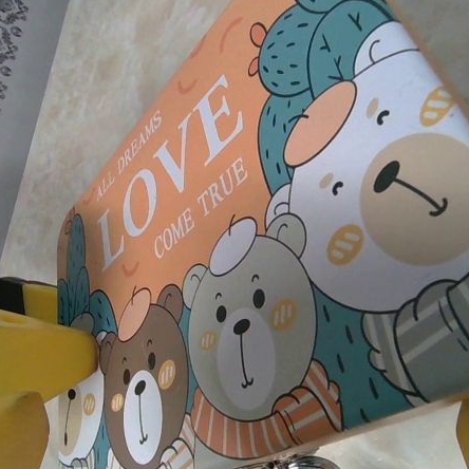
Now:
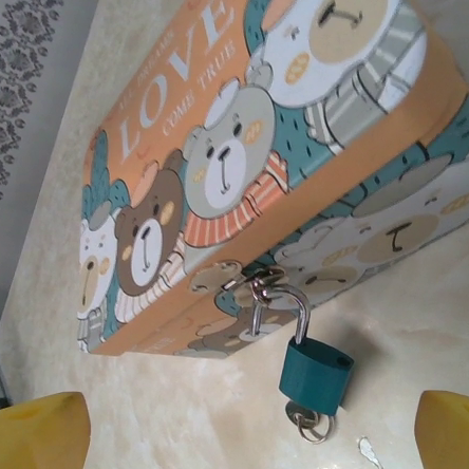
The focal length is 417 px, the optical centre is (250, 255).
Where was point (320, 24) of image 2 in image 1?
[377, 190]
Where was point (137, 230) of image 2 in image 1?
[129, 378]
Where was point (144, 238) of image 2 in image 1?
[138, 393]
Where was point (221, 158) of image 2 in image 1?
[237, 332]
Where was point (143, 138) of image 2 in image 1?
[128, 248]
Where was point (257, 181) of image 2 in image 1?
[294, 395]
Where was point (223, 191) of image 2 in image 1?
[244, 384]
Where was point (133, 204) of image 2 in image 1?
[121, 335]
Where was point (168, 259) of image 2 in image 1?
[173, 445]
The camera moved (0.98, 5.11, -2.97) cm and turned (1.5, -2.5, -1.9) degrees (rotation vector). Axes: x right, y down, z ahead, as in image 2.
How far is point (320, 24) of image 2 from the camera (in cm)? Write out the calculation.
Match in image 1: (377, 190)
Lens distortion: small
Without the rotation = (377, 190) rotated by (-1.5, 2.5, 1.9) degrees = (399, 205)
Parallax in y = 205 - 24 = 181 px
Pixels from centre = 205 - 255 = -50 px
Depth = (focal length * move down - pixels from centre * move ahead) / parallax = (417 * 5.11 - (-50) * (-2.97)) / 181 = (2130.87 - 148.5) / 181 = 1982.37 / 181 = 11.0 cm
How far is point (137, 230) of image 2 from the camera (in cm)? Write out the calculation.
Match in image 1: (129, 378)
Lens distortion: small
Without the rotation = (129, 378) rotated by (-1.5, 2.5, 1.9) degrees = (143, 385)
Parallax in y = 385 - 230 = 155 px
Pixels from centre = 385 - 255 = 130 px
Depth = (focal length * move down - pixels from centre * move ahead) / parallax = (417 * 5.11 - 130 * (-2.97)) / 155 = (2130.87 - (-386.1)) / 155 = 2516.97 / 155 = 16.2 cm
